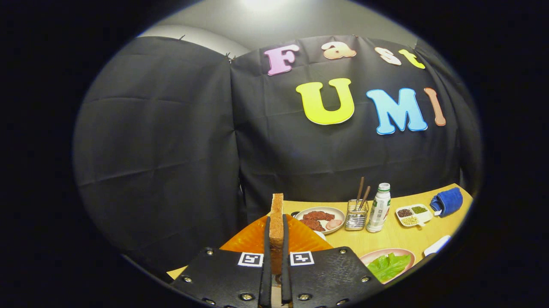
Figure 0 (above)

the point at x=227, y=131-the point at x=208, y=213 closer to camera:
The point at x=208, y=213.
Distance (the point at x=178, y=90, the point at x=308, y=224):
98.7cm.
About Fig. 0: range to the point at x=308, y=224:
47.0cm.
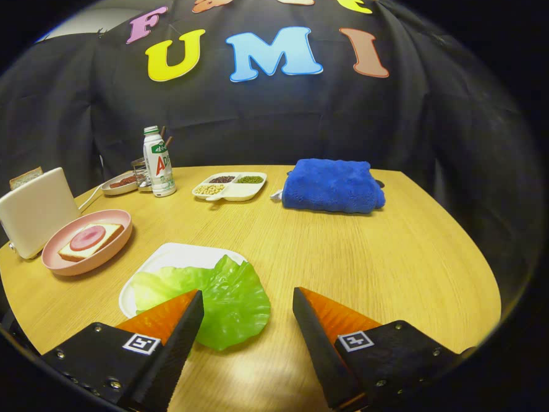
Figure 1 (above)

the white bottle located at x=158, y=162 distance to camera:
42.9cm.
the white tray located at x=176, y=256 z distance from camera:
24.3cm.
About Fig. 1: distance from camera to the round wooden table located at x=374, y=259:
23.0cm.
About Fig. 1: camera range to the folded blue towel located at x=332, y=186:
35.0cm.
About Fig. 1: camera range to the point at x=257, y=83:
62.8cm.
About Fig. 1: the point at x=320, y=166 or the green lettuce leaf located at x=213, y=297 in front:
The green lettuce leaf located at x=213, y=297.
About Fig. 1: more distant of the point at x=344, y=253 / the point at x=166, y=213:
The point at x=166, y=213.
